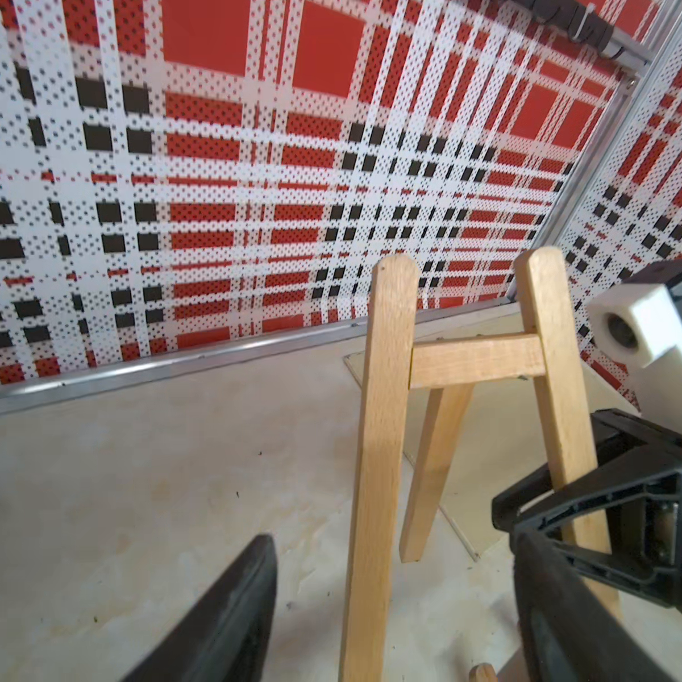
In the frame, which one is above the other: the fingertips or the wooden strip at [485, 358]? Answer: the wooden strip at [485, 358]
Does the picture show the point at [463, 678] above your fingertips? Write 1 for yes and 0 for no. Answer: 0
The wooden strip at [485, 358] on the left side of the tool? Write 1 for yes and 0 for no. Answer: 0
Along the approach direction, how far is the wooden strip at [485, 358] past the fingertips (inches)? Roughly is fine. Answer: 3in
